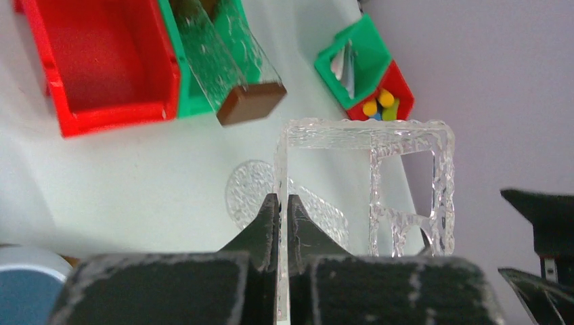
Compared to the spot at column 162, row 204, how much farther from the lens is the spot at column 526, row 58 (mm)? Format: JSON
Answer:
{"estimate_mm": 257}
Give me the range from the camera to the spot at column 268, row 170. Measure in mm. Format: JSON
Answer:
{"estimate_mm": 488}
The spot at column 488, row 196 vs the spot at column 164, row 104: how much deeper into the scene is the first (mm)? Format: JSON
Answer:
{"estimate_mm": 391}
Tell me the distance from the viewpoint to the spot at column 348, row 85. Measure in mm. Format: JSON
Answer:
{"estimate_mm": 580}
Compute the norm of the vector from the spot at column 162, row 204 to the spot at column 268, row 170. Measure in mm. Format: JSON
Answer:
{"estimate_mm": 178}
Estimate the real-world distance between the spot at column 488, row 196 and the spot at column 526, row 58. Measure in mm. Format: JSON
Answer:
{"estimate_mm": 332}
Estimate the camera's range to the spot at column 421, row 177. Measure in mm. Format: JSON
Answer:
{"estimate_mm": 807}
